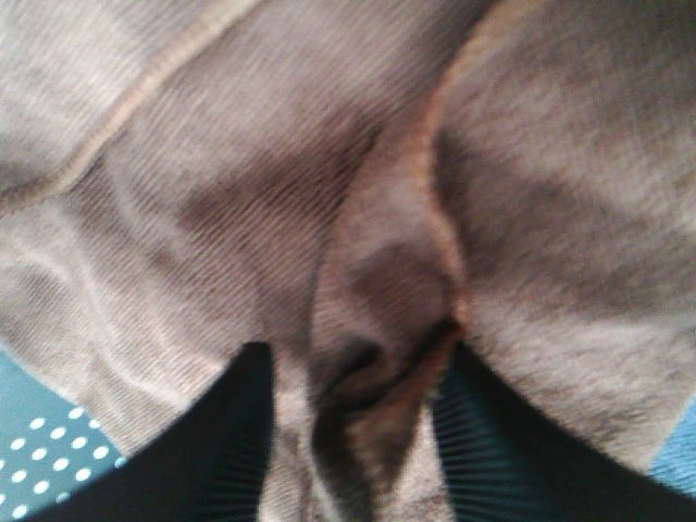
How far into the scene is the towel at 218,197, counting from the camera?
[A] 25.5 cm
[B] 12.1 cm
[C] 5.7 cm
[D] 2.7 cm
[B] 12.1 cm
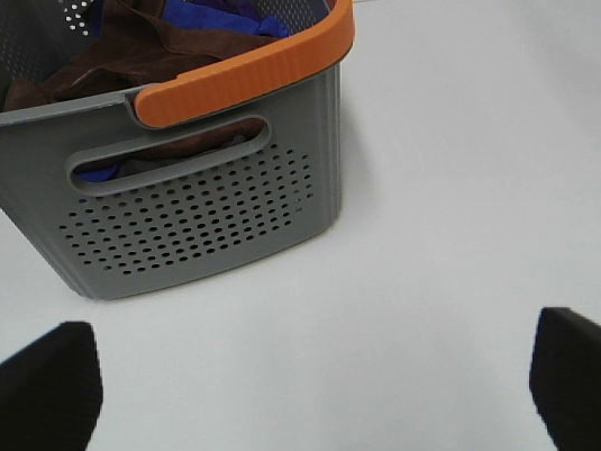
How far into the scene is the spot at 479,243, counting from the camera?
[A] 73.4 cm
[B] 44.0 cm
[B] 44.0 cm
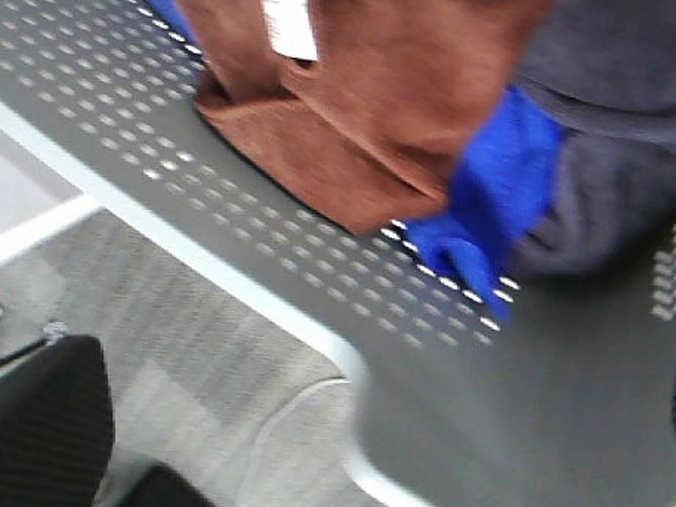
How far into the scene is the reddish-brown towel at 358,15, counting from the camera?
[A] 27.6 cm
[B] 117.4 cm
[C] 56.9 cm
[A] 27.6 cm
